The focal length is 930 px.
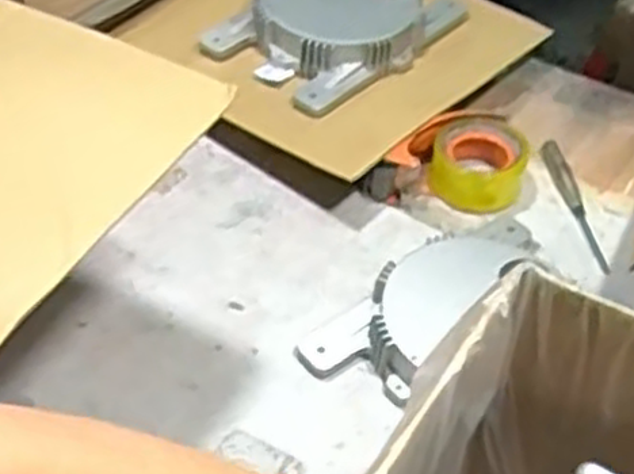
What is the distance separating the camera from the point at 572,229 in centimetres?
95.0

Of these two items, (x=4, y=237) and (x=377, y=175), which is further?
(x=377, y=175)

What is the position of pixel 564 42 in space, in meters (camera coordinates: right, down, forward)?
(0.698, -0.548, 2.660)

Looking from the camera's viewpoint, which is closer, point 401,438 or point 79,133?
point 401,438

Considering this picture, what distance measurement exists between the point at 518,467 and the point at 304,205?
43.1 centimetres

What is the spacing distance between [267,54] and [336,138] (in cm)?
15.7

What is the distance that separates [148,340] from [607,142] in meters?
0.56

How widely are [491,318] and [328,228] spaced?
0.44 meters

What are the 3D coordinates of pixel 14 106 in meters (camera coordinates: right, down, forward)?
(-0.210, -0.091, 0.641)

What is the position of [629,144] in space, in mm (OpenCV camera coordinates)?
(348, -103, 1046)

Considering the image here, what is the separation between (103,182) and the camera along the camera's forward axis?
59.5 centimetres

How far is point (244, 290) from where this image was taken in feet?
2.81

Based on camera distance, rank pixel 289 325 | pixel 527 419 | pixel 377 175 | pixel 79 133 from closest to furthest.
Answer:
1. pixel 527 419
2. pixel 79 133
3. pixel 289 325
4. pixel 377 175

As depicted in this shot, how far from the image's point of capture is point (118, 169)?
599mm

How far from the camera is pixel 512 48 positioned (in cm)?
107.5

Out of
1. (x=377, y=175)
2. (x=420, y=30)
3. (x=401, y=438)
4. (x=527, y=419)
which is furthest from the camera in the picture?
(x=420, y=30)

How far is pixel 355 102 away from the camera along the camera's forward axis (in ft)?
3.18

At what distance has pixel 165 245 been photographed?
0.90 metres

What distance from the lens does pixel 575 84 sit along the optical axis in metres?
1.12

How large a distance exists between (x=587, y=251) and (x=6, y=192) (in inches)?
23.22

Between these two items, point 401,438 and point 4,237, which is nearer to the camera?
point 401,438

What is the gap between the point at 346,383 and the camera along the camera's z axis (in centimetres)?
79.2

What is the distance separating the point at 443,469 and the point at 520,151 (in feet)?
1.70
